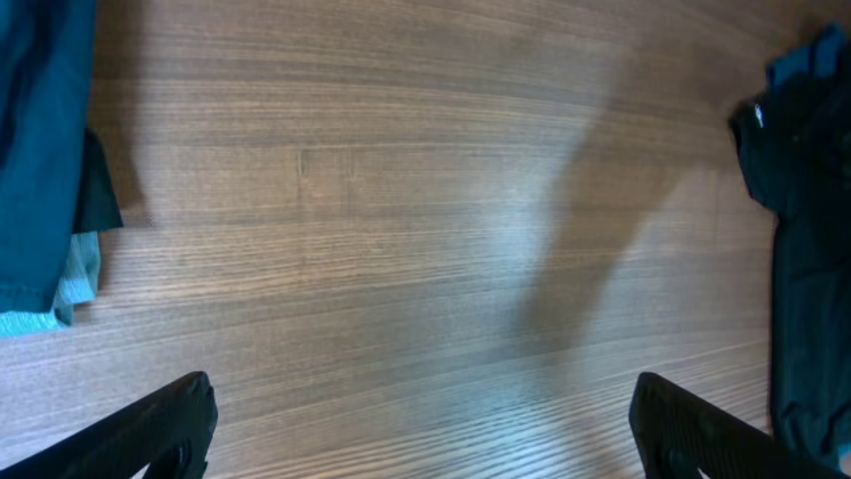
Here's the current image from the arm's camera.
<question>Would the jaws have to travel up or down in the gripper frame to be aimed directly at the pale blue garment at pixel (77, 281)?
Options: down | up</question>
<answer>down</answer>
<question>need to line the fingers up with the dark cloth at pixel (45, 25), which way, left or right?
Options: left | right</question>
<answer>left</answer>
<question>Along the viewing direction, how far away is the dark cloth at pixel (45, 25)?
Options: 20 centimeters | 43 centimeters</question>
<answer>20 centimeters</answer>
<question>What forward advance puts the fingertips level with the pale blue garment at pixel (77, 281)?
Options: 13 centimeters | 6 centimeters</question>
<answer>13 centimeters</answer>
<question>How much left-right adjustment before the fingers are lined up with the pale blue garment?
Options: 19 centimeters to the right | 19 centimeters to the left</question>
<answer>19 centimeters to the left</answer>
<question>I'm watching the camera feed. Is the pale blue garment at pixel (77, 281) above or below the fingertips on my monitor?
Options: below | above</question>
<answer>above</answer>
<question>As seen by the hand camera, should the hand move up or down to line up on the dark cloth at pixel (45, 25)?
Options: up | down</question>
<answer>up</answer>
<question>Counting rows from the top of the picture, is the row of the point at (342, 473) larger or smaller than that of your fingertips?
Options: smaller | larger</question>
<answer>larger</answer>
